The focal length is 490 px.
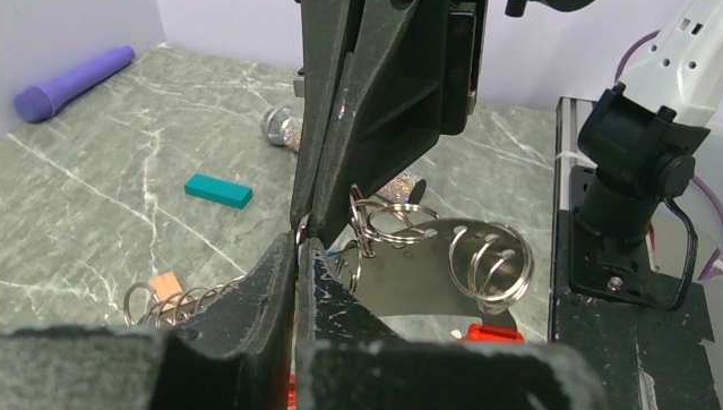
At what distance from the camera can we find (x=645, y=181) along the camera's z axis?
0.437 m

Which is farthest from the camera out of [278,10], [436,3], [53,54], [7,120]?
[278,10]

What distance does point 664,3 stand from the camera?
63.8 cm

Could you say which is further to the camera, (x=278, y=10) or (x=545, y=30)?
(x=278, y=10)

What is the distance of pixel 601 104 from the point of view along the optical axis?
44.8cm

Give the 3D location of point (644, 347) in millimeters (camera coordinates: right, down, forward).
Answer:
(230, 116, 421)

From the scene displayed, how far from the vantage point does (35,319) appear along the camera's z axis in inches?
16.12

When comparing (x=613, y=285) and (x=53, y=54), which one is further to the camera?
(x=53, y=54)

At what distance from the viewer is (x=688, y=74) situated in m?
0.395

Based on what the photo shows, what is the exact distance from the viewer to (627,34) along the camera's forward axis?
67.3 centimetres

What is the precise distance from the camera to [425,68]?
17.9 centimetres

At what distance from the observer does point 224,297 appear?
0.096 m

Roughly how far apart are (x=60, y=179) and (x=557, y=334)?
0.562 m

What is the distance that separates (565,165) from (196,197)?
446 millimetres

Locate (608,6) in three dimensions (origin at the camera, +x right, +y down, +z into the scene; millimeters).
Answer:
(322, -261, 657)

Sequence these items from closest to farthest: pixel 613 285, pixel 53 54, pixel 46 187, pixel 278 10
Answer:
pixel 613 285 → pixel 46 187 → pixel 53 54 → pixel 278 10

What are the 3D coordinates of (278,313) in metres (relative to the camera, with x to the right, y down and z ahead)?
(-0.015, 0.020, 0.090)

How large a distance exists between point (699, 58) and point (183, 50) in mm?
759

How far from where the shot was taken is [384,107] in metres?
0.163

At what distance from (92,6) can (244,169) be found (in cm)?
40.7

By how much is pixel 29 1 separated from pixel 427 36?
27.21 inches

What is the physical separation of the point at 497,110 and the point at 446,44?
0.581 m

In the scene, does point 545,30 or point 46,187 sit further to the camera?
point 545,30
